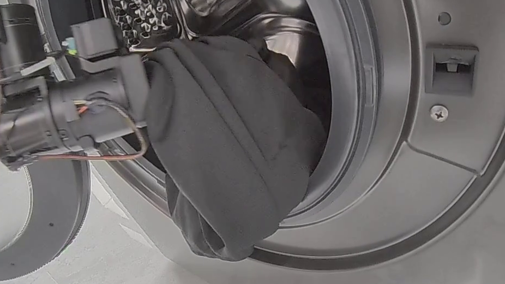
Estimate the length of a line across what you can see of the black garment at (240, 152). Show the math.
True size ≈ 14.5 cm
Endpoints: (194, 39), (273, 233)
Apparent size = √((273 - 194)² + (233 - 39)²) = 209 px
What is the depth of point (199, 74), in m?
0.180
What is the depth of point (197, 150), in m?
0.168
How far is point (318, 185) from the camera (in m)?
0.183
